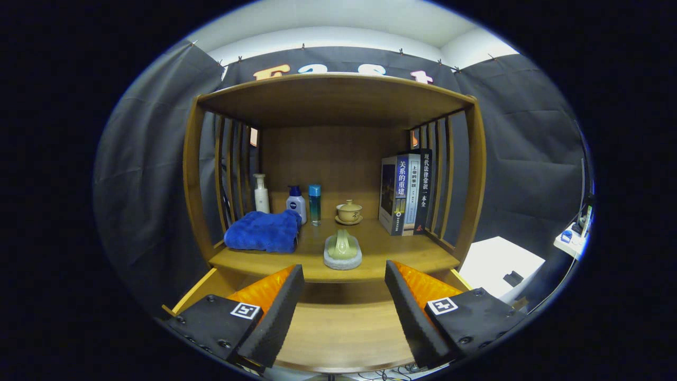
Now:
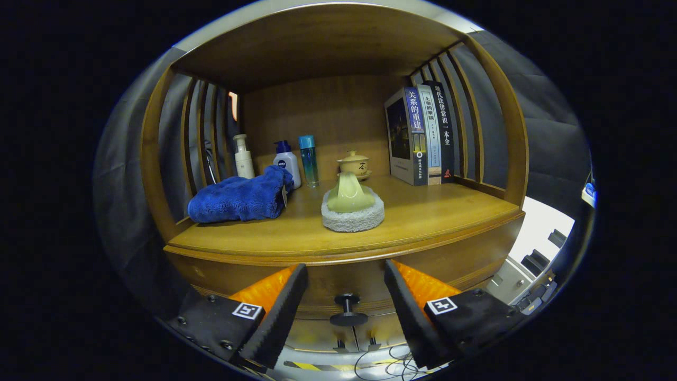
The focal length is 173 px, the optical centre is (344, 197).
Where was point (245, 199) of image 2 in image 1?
[273, 241]
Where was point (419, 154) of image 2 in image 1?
[398, 214]
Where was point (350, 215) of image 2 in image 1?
[341, 261]
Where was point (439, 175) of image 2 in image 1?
[412, 229]
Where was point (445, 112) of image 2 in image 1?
[427, 180]
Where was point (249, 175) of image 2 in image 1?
[266, 210]
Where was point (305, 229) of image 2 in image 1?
[313, 265]
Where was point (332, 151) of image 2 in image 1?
[333, 196]
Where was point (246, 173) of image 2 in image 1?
[264, 208]
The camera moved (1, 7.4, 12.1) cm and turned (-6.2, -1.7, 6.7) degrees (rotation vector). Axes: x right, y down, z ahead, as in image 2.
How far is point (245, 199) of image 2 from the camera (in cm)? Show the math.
Same point in image 1: (273, 241)
Lens distortion: too large to triangulate
Depth by eye ≈ 19.8 cm
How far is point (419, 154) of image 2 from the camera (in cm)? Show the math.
Same point in image 1: (398, 214)
Lens distortion: too large to triangulate
Depth by eye ≈ 29.4 cm
